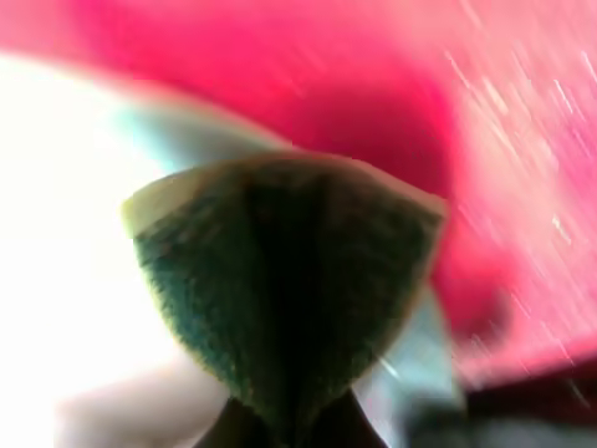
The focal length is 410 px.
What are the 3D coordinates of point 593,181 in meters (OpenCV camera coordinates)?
(0.111, -0.016, 0.151)

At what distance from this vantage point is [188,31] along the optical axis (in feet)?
0.253

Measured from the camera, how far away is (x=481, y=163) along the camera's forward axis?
0.398 feet

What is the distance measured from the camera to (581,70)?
13.5 cm

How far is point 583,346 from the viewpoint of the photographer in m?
0.173

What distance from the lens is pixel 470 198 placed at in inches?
4.80

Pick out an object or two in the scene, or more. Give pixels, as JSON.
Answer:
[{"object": "green sponge", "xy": [281, 286]}]

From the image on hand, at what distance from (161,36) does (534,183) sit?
0.122 m

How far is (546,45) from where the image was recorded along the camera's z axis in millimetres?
124

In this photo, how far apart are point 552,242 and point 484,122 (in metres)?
0.059

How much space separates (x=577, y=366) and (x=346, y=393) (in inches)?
3.05

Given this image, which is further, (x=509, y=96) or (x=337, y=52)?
(x=509, y=96)

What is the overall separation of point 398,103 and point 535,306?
0.099m

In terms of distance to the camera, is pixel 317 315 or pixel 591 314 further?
pixel 591 314

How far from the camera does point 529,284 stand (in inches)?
5.71

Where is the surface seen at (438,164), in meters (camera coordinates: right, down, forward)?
(0.039, -0.017, 0.113)

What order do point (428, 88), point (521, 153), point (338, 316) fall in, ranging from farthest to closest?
point (521, 153)
point (428, 88)
point (338, 316)

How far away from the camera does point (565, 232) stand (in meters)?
0.149
